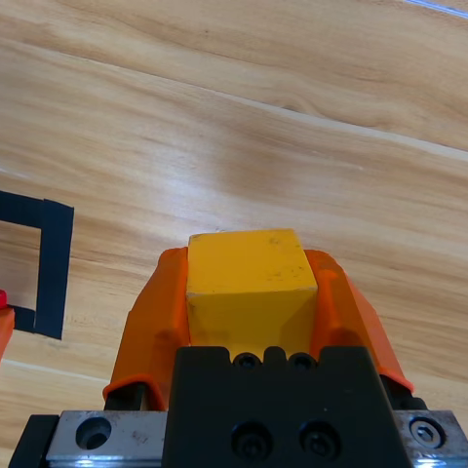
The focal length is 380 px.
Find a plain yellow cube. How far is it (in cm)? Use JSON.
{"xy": [252, 282], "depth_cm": 11.6}
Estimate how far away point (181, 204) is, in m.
0.239
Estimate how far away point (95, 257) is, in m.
0.253
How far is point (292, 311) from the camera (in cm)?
11.8
